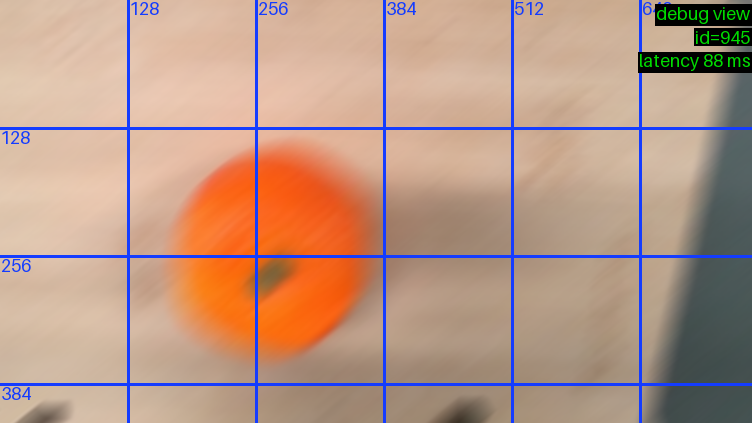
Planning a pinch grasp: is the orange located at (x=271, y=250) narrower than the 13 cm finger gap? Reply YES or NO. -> YES.
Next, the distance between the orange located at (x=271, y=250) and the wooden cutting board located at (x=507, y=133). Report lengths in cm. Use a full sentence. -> A string stretched from the orange located at (x=271, y=250) to the wooden cutting board located at (x=507, y=133) would measure 10.3 cm.
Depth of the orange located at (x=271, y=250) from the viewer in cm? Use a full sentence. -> The scene depth at the orange located at (x=271, y=250) is 20.0 cm.
